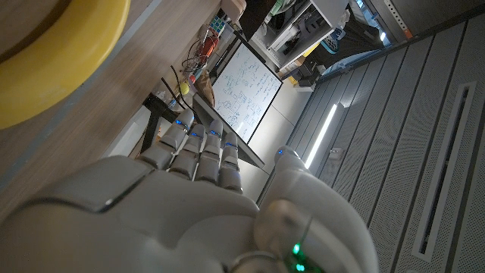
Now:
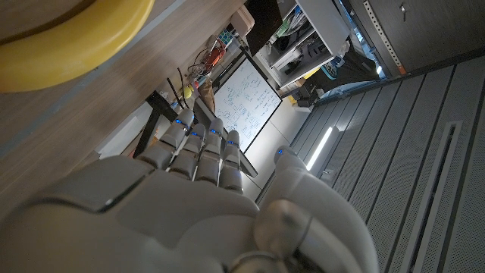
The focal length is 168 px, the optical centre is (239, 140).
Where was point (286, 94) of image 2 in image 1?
[286, 75]
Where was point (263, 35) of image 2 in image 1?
[257, 16]
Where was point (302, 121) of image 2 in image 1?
[305, 102]
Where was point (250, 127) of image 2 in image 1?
[252, 114]
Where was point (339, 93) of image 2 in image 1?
[342, 67]
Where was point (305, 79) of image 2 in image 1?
[305, 57]
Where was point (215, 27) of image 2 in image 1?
[205, 16]
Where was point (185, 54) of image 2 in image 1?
[176, 50]
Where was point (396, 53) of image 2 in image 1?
[401, 16]
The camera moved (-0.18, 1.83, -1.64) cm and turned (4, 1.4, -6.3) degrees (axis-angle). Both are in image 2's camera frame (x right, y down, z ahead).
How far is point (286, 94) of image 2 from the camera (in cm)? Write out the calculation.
Match in image 1: (286, 75)
Lens distortion: small, but non-square pixels can throw off triangulation
Estimated depth ≈ 266.1 cm
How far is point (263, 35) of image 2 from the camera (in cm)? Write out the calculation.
Match in image 1: (257, 16)
Lens distortion: small, but non-square pixels can throw off triangulation
Estimated depth ≈ 83.1 cm
